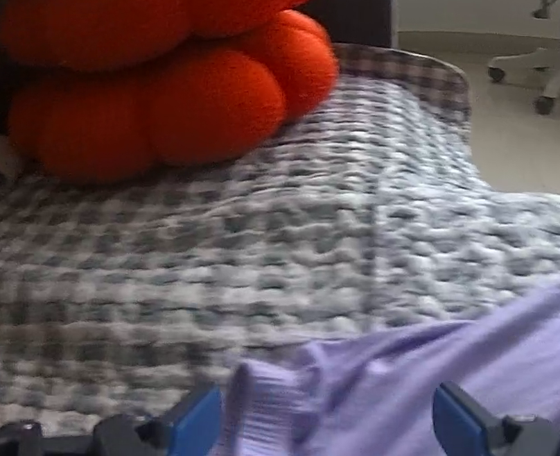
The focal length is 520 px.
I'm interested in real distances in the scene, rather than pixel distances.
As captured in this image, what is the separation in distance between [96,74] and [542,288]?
0.423m

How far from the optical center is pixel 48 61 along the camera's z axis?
1.476 ft

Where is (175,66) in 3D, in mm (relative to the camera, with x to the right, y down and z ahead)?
(-98, -150, 460)

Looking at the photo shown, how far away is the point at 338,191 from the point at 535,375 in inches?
8.99

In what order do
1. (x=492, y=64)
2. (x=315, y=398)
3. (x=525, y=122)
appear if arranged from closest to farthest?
(x=315, y=398), (x=525, y=122), (x=492, y=64)

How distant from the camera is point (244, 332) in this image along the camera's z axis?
300 millimetres

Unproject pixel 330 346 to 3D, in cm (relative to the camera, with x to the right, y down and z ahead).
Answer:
(2.7, 6.2, 26.9)

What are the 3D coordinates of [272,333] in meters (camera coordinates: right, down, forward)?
(-0.005, 0.061, 0.297)

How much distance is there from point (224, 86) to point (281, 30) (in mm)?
122

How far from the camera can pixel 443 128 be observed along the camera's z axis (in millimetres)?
653

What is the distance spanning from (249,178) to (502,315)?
273 mm

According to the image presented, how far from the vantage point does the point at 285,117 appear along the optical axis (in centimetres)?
52.2

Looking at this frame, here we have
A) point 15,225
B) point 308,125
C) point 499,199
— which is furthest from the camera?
point 308,125

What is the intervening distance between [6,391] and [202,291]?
14.9 centimetres

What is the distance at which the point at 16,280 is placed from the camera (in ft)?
1.149

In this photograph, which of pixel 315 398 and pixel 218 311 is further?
pixel 218 311

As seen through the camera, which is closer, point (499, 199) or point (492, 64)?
point (499, 199)

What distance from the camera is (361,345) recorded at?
26.2 centimetres

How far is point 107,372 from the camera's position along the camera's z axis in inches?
11.53

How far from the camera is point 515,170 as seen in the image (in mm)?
1223

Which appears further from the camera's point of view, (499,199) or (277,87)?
(277,87)

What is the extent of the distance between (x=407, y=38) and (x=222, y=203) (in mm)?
1955

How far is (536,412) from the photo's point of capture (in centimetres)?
19.9
